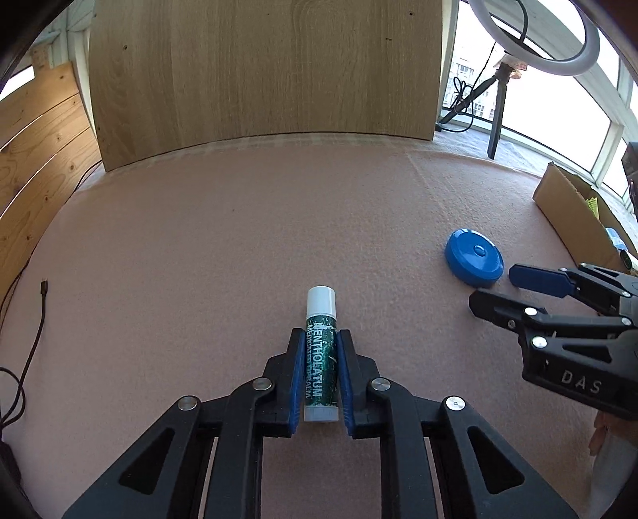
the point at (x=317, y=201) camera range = 201 mm
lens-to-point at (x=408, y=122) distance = 293 mm
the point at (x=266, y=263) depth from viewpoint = 160 mm
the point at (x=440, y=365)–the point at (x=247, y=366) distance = 105 mm
